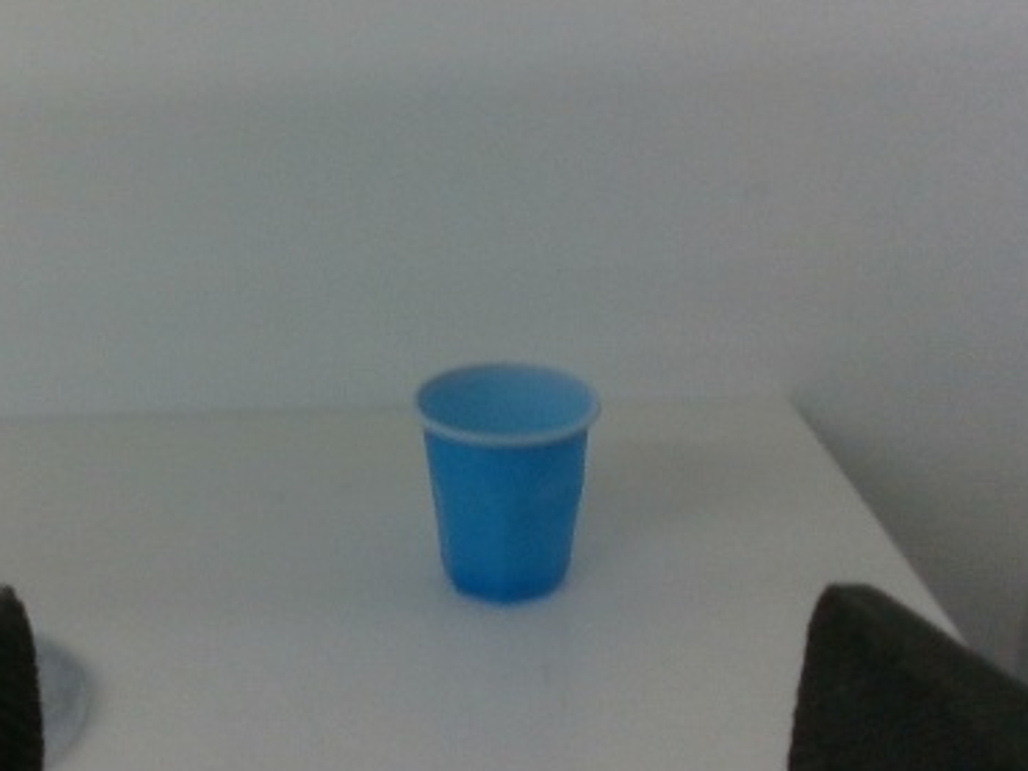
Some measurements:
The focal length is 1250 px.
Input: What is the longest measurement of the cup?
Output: 9.3 cm
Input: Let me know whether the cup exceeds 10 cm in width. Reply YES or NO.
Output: NO
